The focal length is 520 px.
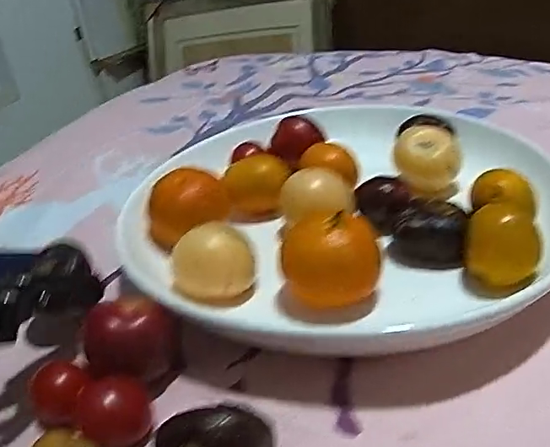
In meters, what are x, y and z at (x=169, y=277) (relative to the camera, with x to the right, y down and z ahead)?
(-0.054, 0.027, 0.263)

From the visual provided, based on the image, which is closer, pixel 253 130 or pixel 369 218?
pixel 369 218

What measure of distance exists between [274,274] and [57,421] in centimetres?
12.8

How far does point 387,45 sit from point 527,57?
0.386 m

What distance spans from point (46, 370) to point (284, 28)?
1.424m

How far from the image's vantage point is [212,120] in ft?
1.757

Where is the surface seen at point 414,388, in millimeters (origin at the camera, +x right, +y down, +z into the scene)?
(56, 62, 192)

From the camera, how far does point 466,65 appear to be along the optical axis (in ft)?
2.026

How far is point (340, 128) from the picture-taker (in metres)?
0.388

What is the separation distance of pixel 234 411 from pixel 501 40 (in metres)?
1.361

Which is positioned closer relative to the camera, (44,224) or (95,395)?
(95,395)

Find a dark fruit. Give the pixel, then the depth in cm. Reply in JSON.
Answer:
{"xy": [214, 443], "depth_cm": 14.6}

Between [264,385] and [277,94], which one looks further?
[277,94]

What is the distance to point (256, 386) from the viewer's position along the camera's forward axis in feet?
0.667

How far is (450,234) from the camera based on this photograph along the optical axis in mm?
241

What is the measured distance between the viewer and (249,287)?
0.246m

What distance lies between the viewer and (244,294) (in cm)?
25.0

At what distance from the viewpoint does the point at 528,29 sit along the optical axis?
1.184m
